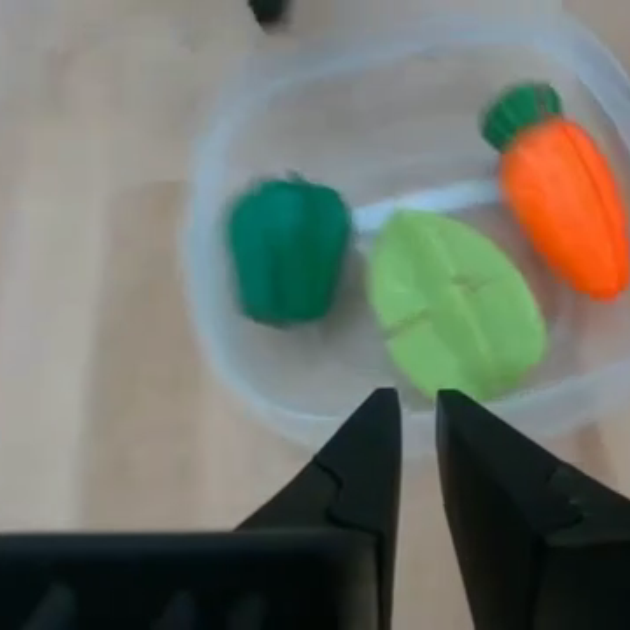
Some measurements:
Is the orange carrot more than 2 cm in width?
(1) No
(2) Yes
(2)
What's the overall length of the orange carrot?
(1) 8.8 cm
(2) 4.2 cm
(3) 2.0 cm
(1)
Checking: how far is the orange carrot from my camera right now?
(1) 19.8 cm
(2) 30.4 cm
(1)
